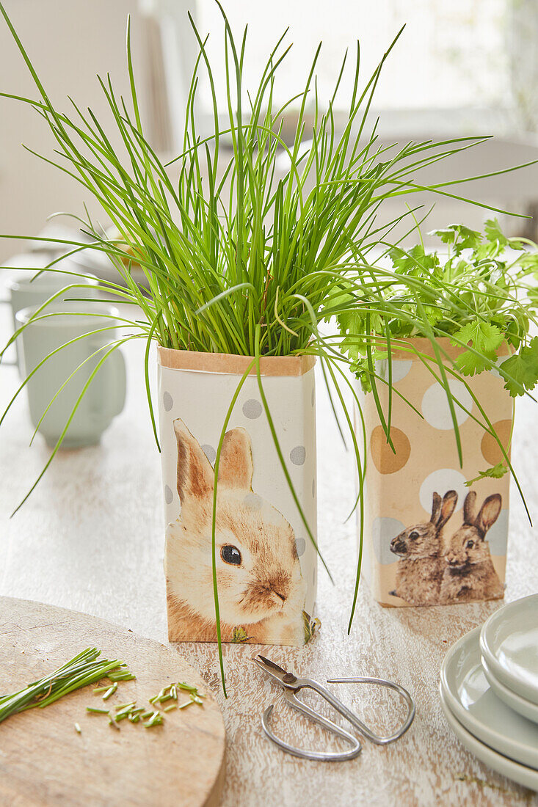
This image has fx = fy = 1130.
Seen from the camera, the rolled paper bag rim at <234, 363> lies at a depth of 651 millimetres.
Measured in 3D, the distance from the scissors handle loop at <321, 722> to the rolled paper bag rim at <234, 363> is 205 millimetres.
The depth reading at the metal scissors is 614 millimetres.
